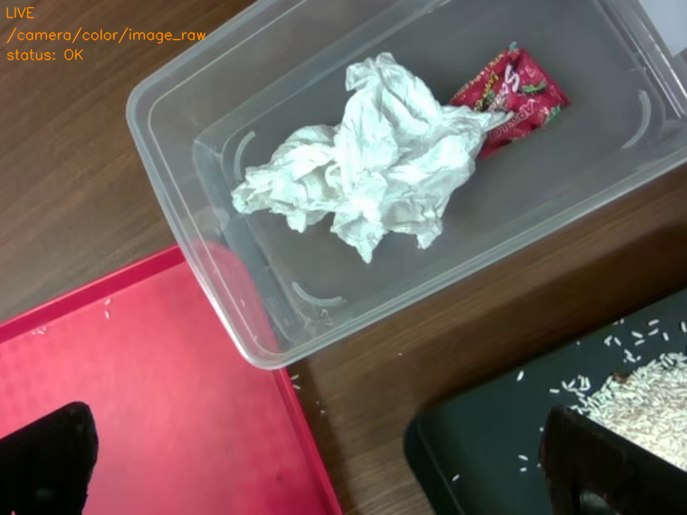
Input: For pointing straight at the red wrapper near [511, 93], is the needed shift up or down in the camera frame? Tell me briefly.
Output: Shift up.
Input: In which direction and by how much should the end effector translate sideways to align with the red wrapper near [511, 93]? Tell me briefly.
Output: 12.7 centimeters to the right, approximately.
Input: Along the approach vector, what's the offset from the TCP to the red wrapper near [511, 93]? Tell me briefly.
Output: Something like 25.3 centimeters.
